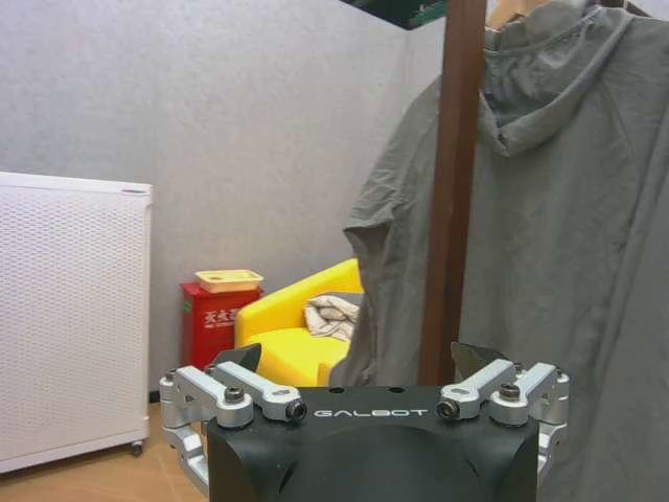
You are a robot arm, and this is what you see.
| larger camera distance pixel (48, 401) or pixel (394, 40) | Pixel (394, 40). |
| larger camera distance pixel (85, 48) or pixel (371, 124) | Pixel (371, 124). |
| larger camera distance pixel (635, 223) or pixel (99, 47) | Pixel (99, 47). |
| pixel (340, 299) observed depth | 1.80m. |
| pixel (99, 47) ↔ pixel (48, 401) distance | 1.30m. |
